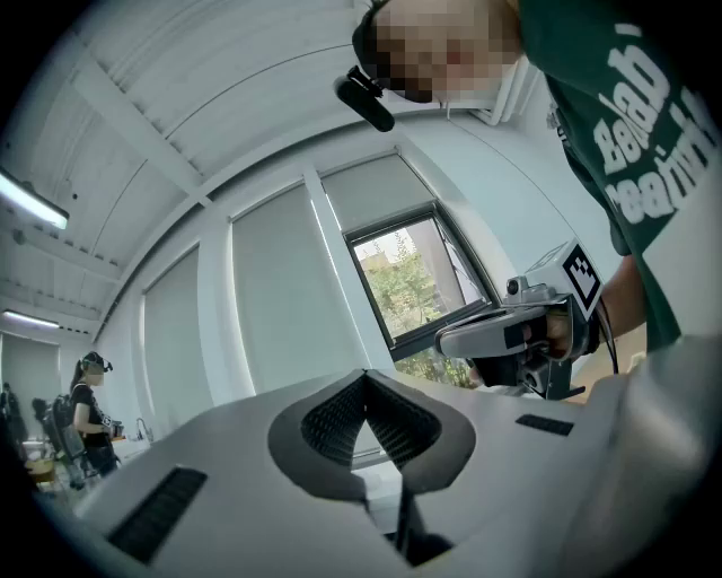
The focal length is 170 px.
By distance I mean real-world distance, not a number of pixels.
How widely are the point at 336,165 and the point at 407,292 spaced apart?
1.201 meters

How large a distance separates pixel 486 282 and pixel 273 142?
176.2cm

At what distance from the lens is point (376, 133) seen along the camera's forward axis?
1.085 metres

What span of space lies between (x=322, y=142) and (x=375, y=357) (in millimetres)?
1596

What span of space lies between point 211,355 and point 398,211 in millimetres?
1543

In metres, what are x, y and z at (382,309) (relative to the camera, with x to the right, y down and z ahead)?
(0.147, 0.144, 1.185)

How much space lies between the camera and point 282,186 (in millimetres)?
1228

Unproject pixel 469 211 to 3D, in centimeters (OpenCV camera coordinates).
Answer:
(63.3, -45.8, 85.2)

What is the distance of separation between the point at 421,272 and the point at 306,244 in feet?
2.758

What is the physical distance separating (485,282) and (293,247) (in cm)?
126.4

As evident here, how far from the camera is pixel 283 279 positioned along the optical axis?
3.443ft

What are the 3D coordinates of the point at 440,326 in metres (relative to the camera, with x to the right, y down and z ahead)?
(0.434, 0.207, 0.882)

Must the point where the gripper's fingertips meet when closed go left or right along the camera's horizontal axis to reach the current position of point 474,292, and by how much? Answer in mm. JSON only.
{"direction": "right", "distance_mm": 752}

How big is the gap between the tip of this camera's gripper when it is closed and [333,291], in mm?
892

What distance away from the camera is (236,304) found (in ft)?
3.433

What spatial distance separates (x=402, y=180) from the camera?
1.168 meters

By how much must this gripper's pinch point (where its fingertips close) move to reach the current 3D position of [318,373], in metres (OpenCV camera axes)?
(-0.250, 0.414, 0.769)

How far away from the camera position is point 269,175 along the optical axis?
1100mm

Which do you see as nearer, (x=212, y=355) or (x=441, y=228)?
(x=212, y=355)

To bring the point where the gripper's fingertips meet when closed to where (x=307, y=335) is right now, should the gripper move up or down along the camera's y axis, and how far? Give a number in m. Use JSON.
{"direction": "down", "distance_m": 0.215}

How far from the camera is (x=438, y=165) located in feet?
3.016

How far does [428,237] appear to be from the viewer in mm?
1259

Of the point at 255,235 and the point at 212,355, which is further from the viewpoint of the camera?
the point at 255,235

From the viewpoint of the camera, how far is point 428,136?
101.7cm
